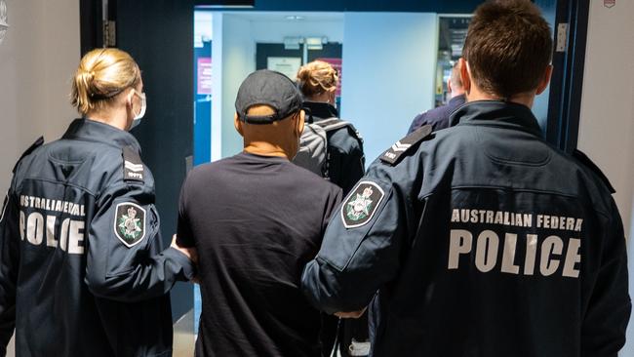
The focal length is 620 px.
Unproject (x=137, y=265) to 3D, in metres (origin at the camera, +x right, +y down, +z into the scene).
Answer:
(-0.47, 0.23, 1.61)

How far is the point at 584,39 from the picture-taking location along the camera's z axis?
2301mm

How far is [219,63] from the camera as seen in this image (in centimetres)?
813

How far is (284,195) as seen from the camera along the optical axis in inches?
58.9

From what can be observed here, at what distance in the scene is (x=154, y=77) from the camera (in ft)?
10.2

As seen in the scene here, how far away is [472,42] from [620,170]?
1.39 meters

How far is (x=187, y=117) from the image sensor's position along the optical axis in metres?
3.57

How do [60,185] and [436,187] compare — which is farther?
[60,185]

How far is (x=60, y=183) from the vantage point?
5.53ft

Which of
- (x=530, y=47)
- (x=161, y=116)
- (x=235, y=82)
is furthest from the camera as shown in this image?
(x=235, y=82)

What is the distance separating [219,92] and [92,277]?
6.76m

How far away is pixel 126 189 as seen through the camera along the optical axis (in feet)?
5.41

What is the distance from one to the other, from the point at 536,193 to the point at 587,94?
1.27m

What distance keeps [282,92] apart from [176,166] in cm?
200

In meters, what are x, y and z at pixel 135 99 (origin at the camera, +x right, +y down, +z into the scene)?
(-0.54, -0.23, 1.83)

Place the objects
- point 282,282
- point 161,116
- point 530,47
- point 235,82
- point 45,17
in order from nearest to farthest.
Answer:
point 530,47 < point 282,282 < point 45,17 < point 161,116 < point 235,82

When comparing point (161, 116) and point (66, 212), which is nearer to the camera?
point (66, 212)

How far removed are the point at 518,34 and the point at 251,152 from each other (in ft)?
2.28

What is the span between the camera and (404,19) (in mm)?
6336

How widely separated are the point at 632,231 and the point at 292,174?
5.00 feet

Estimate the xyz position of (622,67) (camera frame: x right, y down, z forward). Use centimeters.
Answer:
(114, -41, 231)

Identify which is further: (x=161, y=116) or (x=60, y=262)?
(x=161, y=116)

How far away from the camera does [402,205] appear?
1.28m
